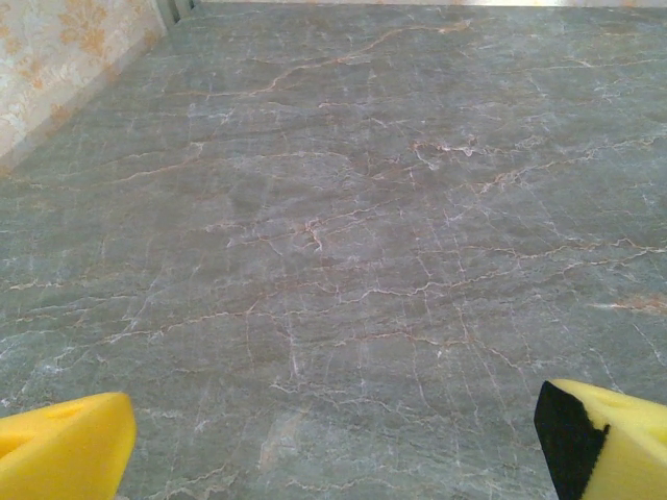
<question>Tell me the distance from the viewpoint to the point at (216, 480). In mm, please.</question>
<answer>147 mm</answer>
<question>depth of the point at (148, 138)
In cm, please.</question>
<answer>28.9 cm</answer>
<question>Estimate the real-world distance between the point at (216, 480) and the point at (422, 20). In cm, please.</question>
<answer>38.5 cm</answer>
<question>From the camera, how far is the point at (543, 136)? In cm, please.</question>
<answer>24.9 cm</answer>
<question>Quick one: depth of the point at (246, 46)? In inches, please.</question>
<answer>14.5 in</answer>
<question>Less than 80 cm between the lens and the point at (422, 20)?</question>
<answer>Yep</answer>
